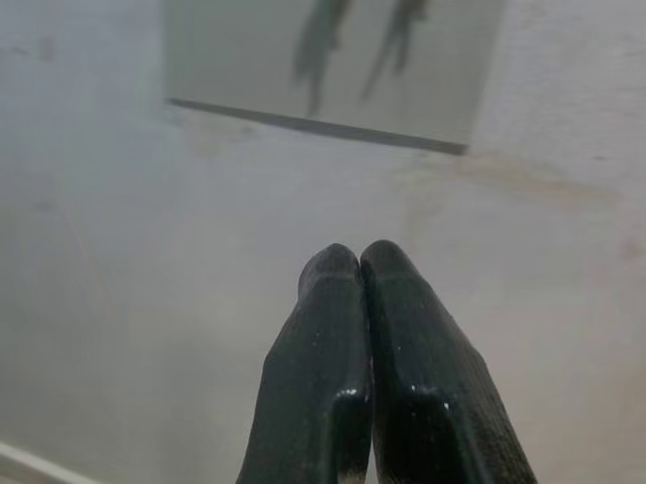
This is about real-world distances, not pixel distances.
**Question:** Please estimate how far the spot at [567, 85] lies from the spot at [279, 67].
**Answer:** 24.7 cm

**Question:** Say how far the spot at [544, 76] is from the spot at [227, 95].
**Answer:** 28.8 cm

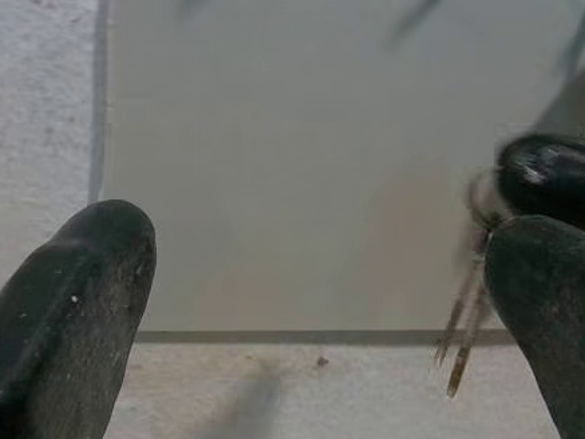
**Question:** Please estimate how far the spot at [71, 220] lies from the spot at [293, 122].
**Answer:** 9.8 cm

**Question:** Say how far the spot at [382, 3] is from the spot at [94, 297].
**Answer:** 13.1 cm

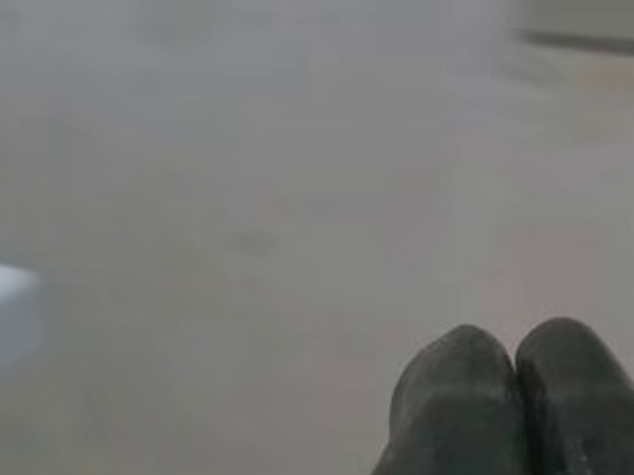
**Question:** Please estimate how far the spot at [575, 416] lies from the spot at [512, 404].
**Answer:** 0.8 cm

**Question:** Say how far the spot at [429, 15] is from the spot at [590, 109].
**Answer:** 11.3 cm

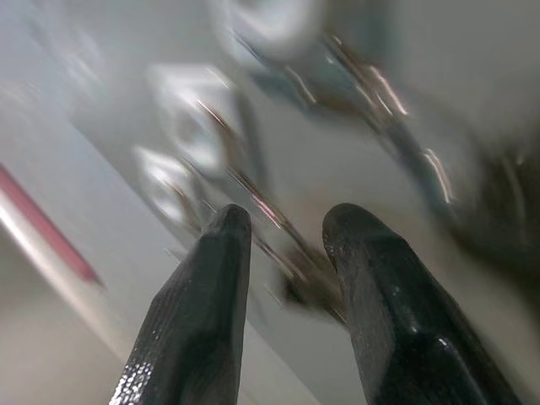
**Question:** Please estimate how far the spot at [482, 124] lies from the spot at [413, 147].
**Answer:** 1.4 cm

**Question:** Say how far the spot at [281, 158] is from the spot at [283, 267].
**Answer:** 5.2 cm

